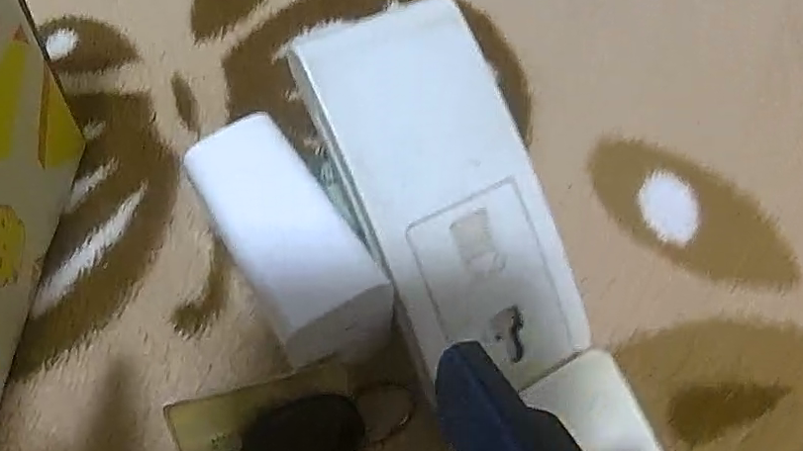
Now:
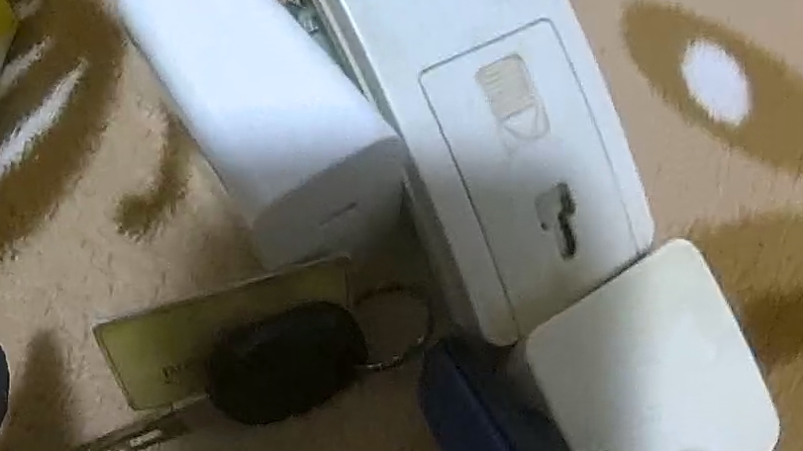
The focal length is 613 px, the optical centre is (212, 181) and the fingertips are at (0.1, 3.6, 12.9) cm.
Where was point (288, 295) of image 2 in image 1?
[306, 387]
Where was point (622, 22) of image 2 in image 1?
[589, 158]
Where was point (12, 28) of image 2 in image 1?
[81, 149]
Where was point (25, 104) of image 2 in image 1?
[94, 218]
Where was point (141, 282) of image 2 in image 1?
[191, 371]
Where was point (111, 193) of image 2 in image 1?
[167, 299]
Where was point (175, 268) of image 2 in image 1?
[219, 362]
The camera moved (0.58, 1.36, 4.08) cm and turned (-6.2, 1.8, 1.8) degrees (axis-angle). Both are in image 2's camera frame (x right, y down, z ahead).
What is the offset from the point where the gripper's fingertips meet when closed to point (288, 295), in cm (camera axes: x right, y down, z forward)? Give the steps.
In image 1: (306, 387)
Lens distortion: too large to triangulate
Depth by eye ≈ 10.9 cm
Right of the camera = (x - centre x) × depth / focal length = (288 - 212) × 10.9 / 613 = 1.4 cm
Down from the camera = (y - centre y) × depth / focal length = (295 - 181) × 10.9 / 613 = 2.0 cm
Offset = (right, down, depth) - fingertips = (1.4, 2.0, 10.9) - (0.1, 3.6, 12.9) = (1.3, -1.6, -2.0) cm
Would the fingertips close on that exact spot? no
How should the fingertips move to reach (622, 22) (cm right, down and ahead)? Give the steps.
In image 1: (589, 158)
Lens distortion: too large to triangulate
Depth by eye ≈ 14.1 cm
Right of the camera ≈ 11.6 cm
Down from the camera ≈ -4.5 cm
Offset = (right, down, depth) - fingertips = (11.6, -4.5, 14.1) - (0.1, 3.6, 12.9) = (11.5, -8.1, 1.2) cm
Would the fingertips close on that exact spot? no
